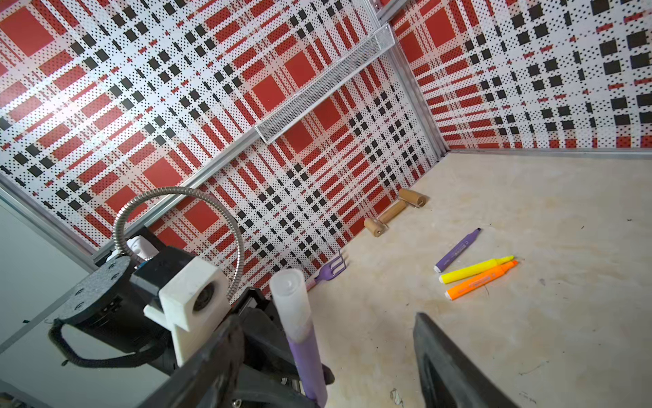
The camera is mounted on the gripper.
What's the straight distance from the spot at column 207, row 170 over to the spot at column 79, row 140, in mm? 285
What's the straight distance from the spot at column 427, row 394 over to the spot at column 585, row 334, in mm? 340
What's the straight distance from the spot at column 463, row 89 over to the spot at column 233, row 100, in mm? 640
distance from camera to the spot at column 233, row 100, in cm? 62.7
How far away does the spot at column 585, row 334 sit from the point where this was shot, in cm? 27.2
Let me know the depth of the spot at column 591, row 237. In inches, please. 13.4
